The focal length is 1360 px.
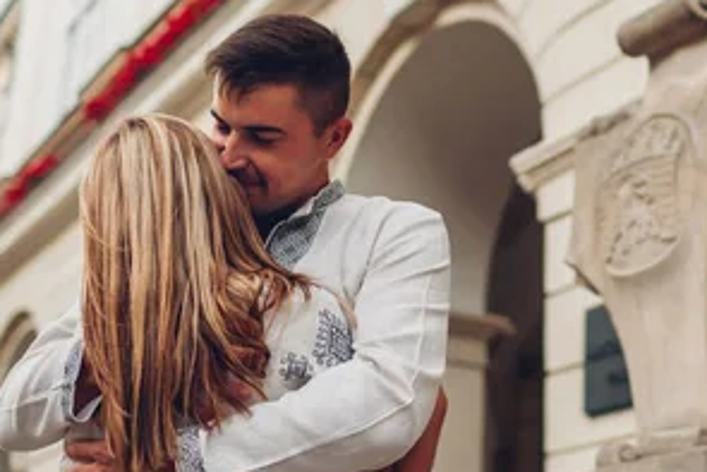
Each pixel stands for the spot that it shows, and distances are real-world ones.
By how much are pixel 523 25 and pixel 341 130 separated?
544 centimetres

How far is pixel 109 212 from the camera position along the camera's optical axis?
5.13 feet

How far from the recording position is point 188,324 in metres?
1.49

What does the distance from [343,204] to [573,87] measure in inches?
192

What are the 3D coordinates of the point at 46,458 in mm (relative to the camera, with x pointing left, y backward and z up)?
(3017, -13917, -2193)

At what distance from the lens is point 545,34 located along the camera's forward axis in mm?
6751

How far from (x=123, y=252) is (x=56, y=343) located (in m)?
0.20

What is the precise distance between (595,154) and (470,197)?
18.7 feet

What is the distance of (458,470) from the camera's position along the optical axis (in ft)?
26.8

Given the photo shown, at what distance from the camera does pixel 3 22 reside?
2242cm

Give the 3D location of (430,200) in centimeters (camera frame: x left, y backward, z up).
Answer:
(-51, -895, 24)

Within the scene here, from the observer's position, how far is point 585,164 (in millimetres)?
3434

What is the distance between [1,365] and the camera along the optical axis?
684 inches

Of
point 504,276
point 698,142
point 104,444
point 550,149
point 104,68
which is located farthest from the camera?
point 104,68

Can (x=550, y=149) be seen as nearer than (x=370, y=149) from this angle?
Yes

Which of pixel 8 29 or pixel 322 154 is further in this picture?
pixel 8 29

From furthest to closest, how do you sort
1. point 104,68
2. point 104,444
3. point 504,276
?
point 104,68 → point 504,276 → point 104,444

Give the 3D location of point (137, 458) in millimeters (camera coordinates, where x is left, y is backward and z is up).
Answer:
(227, -1485, -236)

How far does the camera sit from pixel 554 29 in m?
6.67

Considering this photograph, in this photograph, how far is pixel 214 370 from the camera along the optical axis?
1506mm

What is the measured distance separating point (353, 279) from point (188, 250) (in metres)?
0.21

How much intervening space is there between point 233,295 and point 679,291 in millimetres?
1773

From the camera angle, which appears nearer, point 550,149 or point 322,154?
point 322,154
